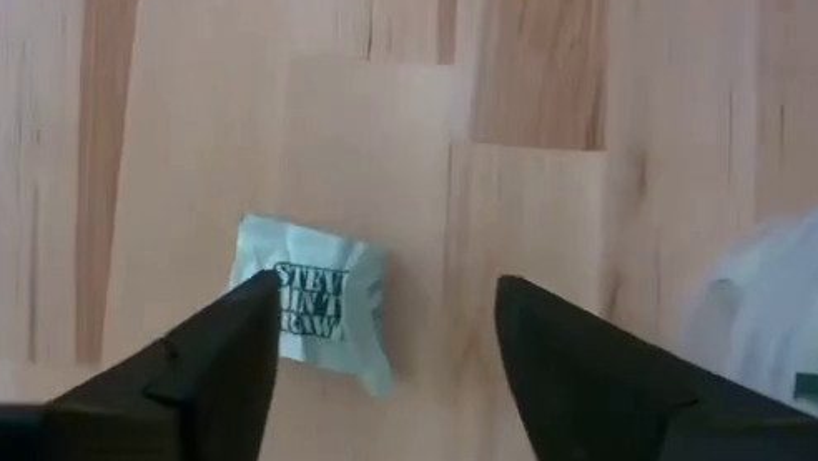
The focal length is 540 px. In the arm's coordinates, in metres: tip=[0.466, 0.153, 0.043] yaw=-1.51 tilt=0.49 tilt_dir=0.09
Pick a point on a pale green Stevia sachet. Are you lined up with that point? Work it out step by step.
Pale green Stevia sachet: at (328, 265)
Where the gripper would land: (388, 298)
Gap right in the picture ≈ -0.016 m
Gap up in the picture ≈ 0.009 m
Picture right, in the arm's axes = (cos(yaw), sin(yaw)) = (cos(-1.51), sin(-1.51)) = (0.061, -0.998)
Picture up, in the arm's axes = (-sin(yaw), cos(yaw)) = (0.998, 0.061)
Move = gap right × picture right + gap up × picture up = -0.016 × (0.061, -0.998) + 0.009 × (0.998, 0.061) = (0.008, 0.017) m
Goal = tip + move = (0.466, 0.153) + (0.008, 0.017) = (0.474, 0.170) m
Length of the move = √(0.008² + 0.017²) = 0.019 m
Lined up (within 0.02 m)? 0.019 < 0.02, so yes
